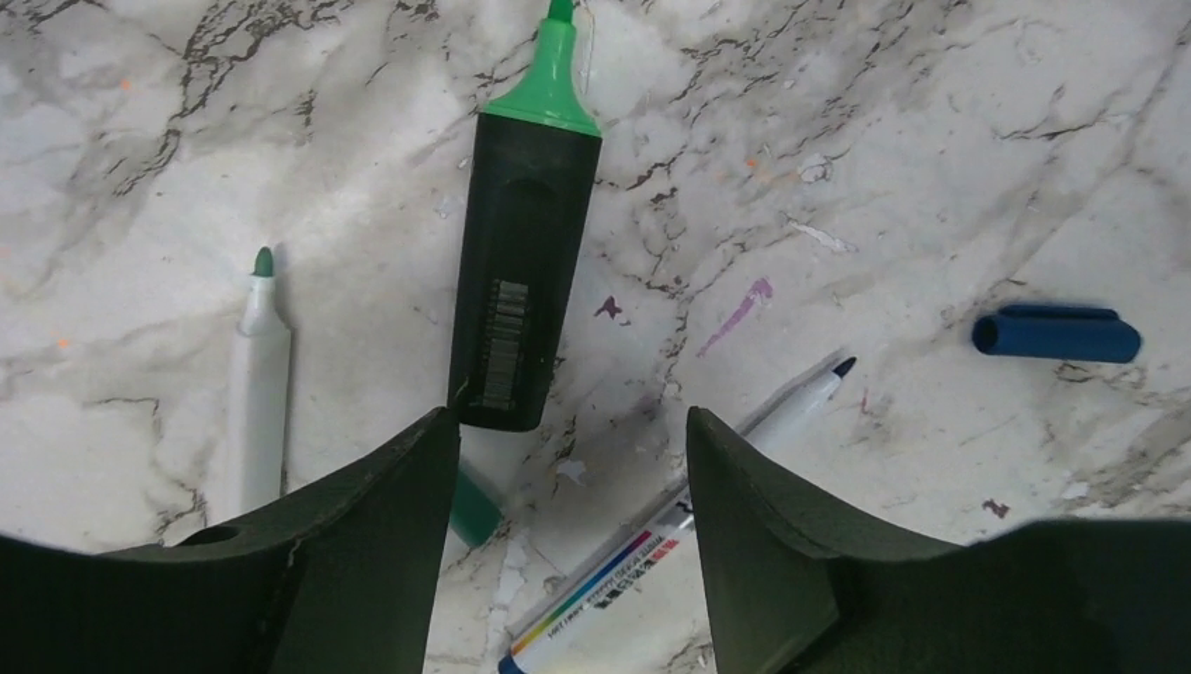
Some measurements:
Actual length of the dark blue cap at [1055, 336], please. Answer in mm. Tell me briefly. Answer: 43 millimetres end to end.
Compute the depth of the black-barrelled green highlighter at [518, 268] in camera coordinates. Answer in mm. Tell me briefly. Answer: About 138 millimetres from the camera.
